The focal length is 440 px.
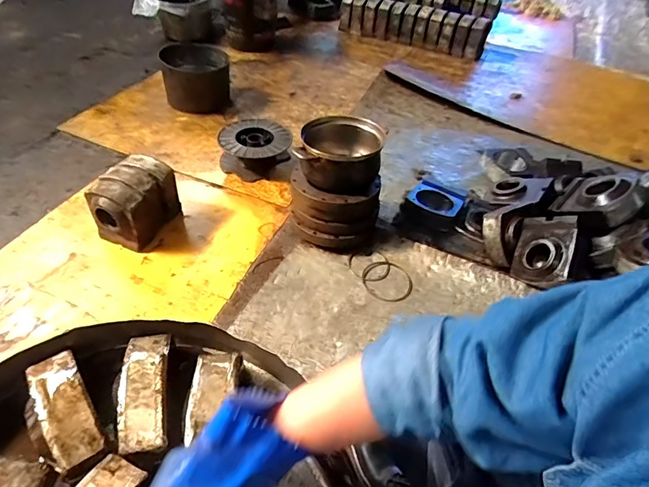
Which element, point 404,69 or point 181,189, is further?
point 404,69

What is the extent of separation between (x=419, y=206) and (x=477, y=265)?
0.235 metres

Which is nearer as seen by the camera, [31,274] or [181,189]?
[31,274]

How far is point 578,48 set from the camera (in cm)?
245.4

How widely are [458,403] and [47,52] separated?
264.6 cm

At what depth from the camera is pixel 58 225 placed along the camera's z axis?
1294 mm

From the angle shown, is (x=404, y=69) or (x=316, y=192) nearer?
(x=316, y=192)

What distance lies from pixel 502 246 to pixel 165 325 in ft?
3.314

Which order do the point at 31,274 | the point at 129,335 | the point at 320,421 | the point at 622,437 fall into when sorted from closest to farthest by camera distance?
the point at 622,437, the point at 320,421, the point at 129,335, the point at 31,274

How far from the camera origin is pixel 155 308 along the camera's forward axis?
1.112 m

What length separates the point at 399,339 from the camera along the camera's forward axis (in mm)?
389

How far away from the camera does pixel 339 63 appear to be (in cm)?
211.8

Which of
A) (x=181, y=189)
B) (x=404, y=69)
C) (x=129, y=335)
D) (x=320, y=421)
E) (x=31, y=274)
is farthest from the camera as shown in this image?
(x=404, y=69)

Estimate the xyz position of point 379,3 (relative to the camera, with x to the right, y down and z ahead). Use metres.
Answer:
(0.265, -1.172, 2.236)

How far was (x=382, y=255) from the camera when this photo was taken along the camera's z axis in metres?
1.256

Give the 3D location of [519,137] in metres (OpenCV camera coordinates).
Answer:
(0.744, -0.401, 1.757)

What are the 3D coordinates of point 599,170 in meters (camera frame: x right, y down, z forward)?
(0.921, -0.243, 1.552)

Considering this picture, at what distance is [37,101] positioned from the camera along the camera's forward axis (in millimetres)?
1769

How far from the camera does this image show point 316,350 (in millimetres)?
1056

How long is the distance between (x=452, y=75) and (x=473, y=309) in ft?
4.609

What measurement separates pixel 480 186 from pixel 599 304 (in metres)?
1.338

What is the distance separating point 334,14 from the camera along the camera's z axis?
240.7 cm

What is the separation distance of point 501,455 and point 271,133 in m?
1.340
